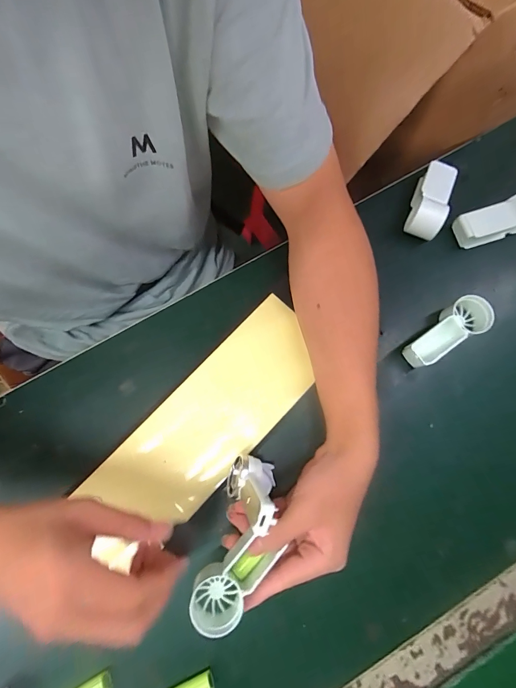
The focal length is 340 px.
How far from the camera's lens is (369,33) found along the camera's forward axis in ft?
1.094

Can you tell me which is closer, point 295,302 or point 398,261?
point 295,302

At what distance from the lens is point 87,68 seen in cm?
19.4

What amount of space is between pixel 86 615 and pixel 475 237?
46.7 cm

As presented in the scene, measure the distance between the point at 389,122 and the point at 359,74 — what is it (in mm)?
66

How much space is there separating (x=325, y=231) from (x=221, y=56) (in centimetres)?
15.5

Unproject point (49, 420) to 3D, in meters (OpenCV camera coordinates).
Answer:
(-0.218, 0.080, 0.351)

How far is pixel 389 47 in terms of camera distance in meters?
0.324

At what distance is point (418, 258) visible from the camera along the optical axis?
39.6 cm

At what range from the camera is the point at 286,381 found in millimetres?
361

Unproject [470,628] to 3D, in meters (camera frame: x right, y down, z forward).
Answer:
(0.197, 0.265, 0.312)

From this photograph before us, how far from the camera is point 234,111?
23.8cm

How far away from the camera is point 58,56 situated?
18.3 centimetres

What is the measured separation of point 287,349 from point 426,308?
0.548ft

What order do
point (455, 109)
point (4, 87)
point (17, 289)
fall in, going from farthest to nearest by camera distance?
1. point (455, 109)
2. point (17, 289)
3. point (4, 87)

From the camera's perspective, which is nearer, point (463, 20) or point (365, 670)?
point (463, 20)

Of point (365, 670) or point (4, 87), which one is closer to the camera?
point (4, 87)

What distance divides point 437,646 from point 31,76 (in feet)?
1.733

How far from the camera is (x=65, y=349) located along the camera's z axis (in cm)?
45.5

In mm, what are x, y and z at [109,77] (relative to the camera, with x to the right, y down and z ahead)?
(-91, -164, 206)

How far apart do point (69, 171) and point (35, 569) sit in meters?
0.260

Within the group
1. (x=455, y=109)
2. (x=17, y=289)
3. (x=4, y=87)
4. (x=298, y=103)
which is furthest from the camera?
(x=455, y=109)

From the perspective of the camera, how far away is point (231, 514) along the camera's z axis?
29.6cm
